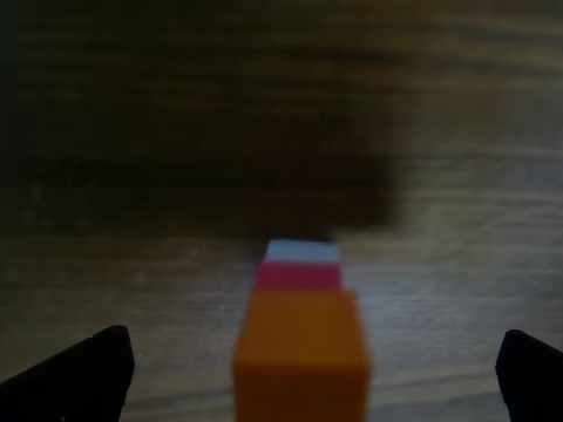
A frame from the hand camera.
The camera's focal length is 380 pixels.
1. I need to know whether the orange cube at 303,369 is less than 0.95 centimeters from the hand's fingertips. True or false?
false
